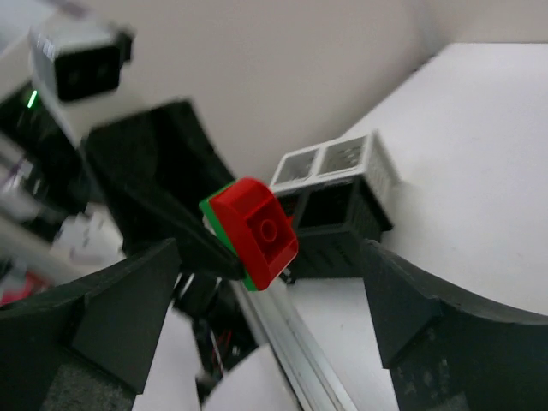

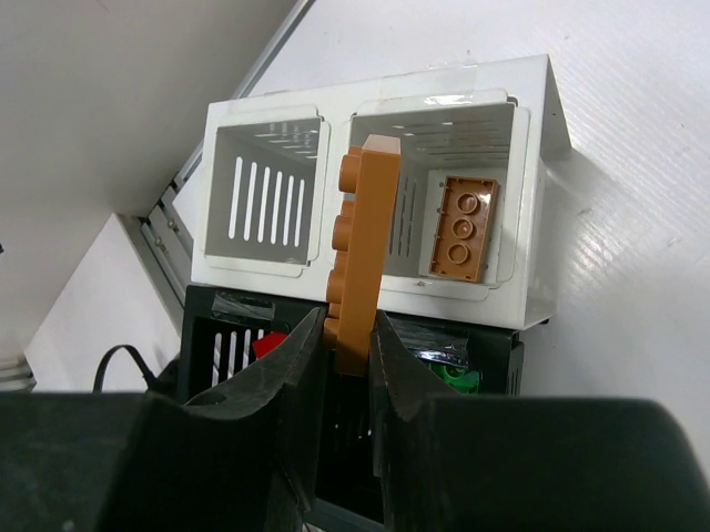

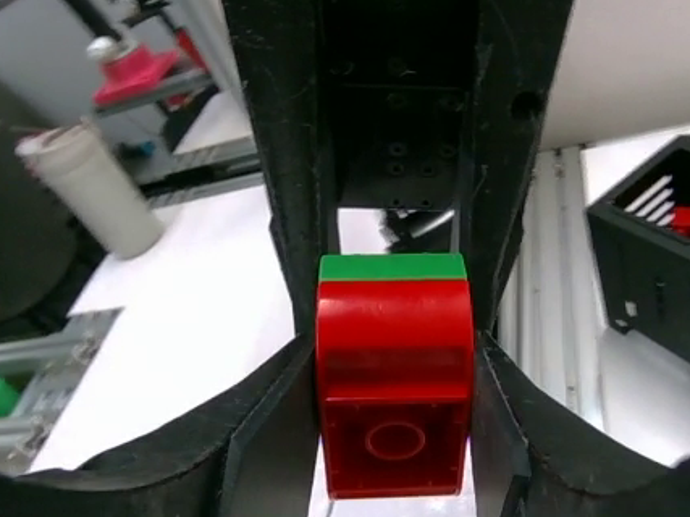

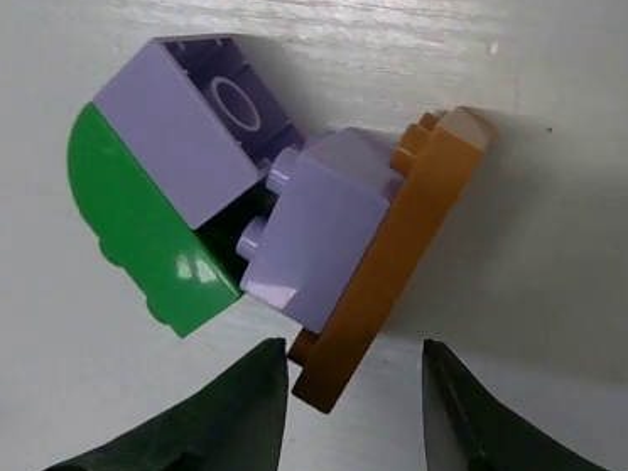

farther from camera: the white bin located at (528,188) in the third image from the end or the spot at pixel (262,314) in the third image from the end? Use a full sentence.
That would be the spot at pixel (262,314) in the third image from the end.

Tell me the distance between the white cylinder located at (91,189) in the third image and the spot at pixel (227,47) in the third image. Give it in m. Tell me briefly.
I get 0.278 metres.

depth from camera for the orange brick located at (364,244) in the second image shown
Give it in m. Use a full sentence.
The camera is 0.108 metres from the orange brick located at (364,244) in the second image shown.

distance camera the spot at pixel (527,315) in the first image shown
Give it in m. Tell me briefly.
I'd estimate 0.070 metres.

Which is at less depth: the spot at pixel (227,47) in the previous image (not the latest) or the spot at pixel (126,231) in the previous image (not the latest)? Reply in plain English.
Closer: the spot at pixel (227,47) in the previous image (not the latest)

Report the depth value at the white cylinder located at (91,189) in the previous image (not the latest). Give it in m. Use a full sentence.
The camera is 0.861 metres from the white cylinder located at (91,189) in the previous image (not the latest).

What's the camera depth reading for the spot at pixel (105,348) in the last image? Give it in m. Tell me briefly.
About 0.190 metres from the camera.

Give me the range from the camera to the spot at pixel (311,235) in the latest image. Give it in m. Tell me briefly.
I'd say 0.124 metres.

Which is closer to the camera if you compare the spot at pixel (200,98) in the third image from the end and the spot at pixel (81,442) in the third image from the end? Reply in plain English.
the spot at pixel (81,442) in the third image from the end

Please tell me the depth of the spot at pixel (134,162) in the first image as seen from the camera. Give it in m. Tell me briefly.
I'd estimate 0.206 metres.

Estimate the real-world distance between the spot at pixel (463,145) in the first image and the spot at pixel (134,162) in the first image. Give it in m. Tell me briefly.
My estimate is 0.567 metres.

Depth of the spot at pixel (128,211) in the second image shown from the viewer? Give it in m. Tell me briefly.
Maybe 0.510 metres.

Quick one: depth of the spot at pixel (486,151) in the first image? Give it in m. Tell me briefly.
Roughly 0.552 metres from the viewpoint.

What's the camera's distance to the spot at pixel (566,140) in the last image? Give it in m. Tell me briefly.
It's 0.135 metres away.

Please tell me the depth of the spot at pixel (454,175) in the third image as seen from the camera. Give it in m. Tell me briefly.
Depth: 0.197 metres.

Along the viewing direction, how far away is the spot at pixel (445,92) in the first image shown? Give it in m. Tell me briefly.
I'd estimate 0.716 metres.

